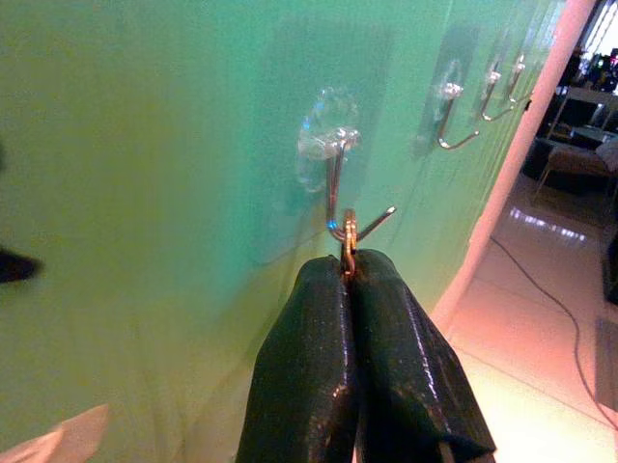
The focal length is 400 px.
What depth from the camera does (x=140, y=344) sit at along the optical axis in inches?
3.37

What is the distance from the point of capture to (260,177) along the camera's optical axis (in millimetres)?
91

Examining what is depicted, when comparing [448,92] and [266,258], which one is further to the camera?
[448,92]

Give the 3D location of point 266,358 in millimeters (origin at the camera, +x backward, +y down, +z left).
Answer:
(-67, 22, 8)

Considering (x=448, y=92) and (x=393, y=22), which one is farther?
(x=448, y=92)

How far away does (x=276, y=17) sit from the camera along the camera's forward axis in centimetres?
7.4

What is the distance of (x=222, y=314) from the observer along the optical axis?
103 millimetres

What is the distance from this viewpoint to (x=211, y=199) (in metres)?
0.08

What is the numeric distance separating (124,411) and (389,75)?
111 millimetres

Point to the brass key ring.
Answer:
[348,234]

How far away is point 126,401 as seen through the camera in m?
0.09

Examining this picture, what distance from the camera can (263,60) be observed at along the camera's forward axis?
0.08m

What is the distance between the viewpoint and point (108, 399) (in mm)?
85

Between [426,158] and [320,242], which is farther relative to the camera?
[426,158]

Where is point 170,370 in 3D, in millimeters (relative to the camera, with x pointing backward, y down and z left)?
(-97, 35, 35)

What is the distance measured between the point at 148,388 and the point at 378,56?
102mm

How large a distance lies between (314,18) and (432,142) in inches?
4.01
